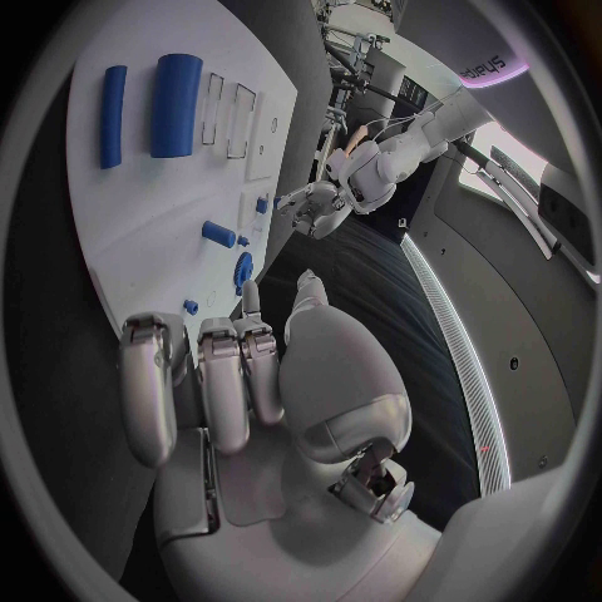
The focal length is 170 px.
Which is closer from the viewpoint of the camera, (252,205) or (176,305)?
(176,305)

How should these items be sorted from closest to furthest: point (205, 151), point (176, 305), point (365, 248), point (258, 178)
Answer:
1. point (205, 151)
2. point (176, 305)
3. point (258, 178)
4. point (365, 248)

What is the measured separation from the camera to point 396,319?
1197 millimetres

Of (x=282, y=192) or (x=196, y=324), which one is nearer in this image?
(x=196, y=324)

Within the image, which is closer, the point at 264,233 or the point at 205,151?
the point at 205,151

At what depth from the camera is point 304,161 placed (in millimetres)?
529

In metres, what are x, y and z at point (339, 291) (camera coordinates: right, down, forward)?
(0.302, -0.053, 1.181)

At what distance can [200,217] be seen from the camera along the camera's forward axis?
16.2 cm

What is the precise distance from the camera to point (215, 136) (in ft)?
0.41

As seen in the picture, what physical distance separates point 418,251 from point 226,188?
280.0cm

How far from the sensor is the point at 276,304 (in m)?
0.93

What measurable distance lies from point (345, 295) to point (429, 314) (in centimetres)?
107.3

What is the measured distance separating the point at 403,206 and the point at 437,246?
0.98m

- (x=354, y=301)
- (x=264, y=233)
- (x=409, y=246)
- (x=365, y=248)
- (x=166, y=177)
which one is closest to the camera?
(x=166, y=177)

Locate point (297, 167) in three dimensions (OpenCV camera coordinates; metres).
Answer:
(0.003, -0.351, 0.488)

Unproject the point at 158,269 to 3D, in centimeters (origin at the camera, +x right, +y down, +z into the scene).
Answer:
(-12.7, -2.3, 12.3)

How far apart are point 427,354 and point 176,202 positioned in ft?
4.90

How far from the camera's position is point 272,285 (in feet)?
3.32

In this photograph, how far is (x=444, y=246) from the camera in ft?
5.30

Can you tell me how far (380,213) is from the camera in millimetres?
2538

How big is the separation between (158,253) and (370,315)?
1.20 meters

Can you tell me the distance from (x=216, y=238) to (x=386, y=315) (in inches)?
50.70

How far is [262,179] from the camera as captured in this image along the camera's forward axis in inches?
11.21
